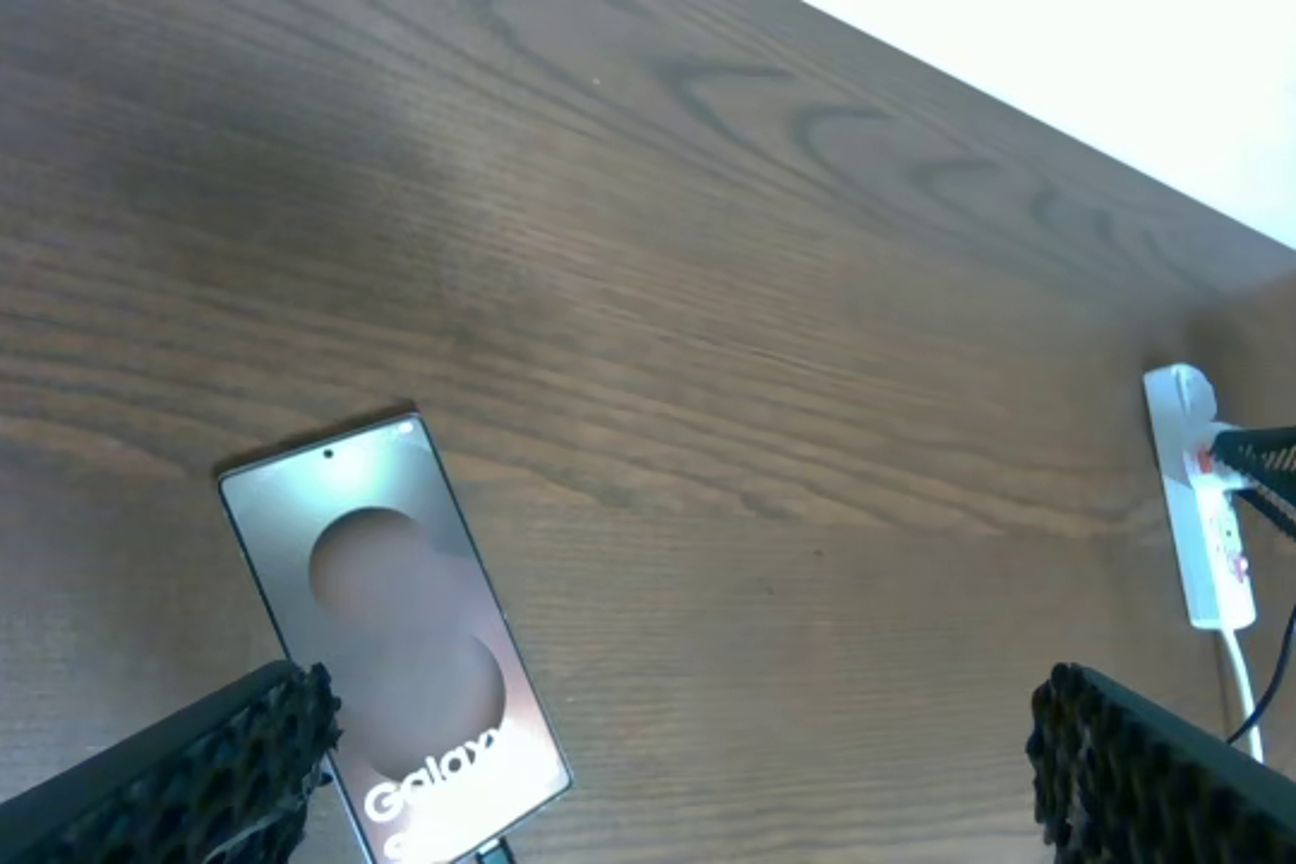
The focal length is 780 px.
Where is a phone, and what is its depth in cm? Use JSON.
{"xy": [447, 757], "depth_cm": 28.7}
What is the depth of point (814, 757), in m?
0.384
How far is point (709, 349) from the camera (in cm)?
41.0
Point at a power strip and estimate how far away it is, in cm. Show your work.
Pixel: (1198, 478)
Endpoints: (1182, 366), (1233, 630)
Apparent size = √((1233 − 1182)² + (630 − 366)²) = 269 px
Actual size ≈ 20.4 cm
Depth = focal length × actual size / apparent size = 780 × 20.4 / 269 = 59.2 cm
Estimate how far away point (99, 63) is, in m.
0.290
